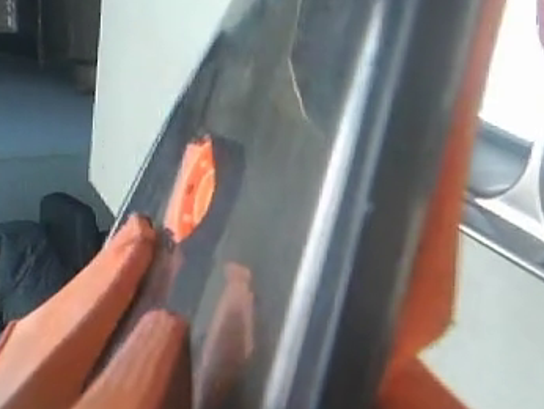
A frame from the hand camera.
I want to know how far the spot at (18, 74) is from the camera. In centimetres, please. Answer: 211.2
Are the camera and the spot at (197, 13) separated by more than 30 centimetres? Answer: yes
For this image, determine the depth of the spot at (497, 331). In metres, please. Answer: 0.317
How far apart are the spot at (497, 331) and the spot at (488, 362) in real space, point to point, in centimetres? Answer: 1.5
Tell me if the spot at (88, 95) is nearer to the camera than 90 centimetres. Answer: no
